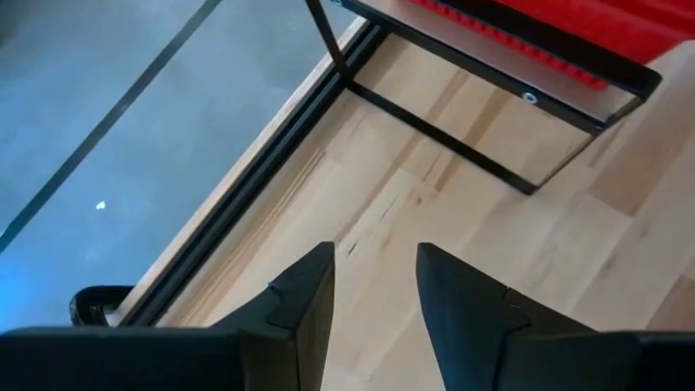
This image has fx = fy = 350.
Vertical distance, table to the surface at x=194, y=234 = 1.9cm
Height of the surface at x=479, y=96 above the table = 0.0cm
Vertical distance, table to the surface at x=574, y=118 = 14.1cm
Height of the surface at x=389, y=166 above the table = 0.0cm
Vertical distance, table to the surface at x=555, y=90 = 14.7cm
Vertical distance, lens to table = 31.0cm
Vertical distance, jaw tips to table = 19.9cm
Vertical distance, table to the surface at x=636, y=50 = 18.1cm
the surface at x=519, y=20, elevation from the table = 17.5cm
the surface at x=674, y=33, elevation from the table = 19.1cm
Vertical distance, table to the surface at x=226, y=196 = 2.0cm
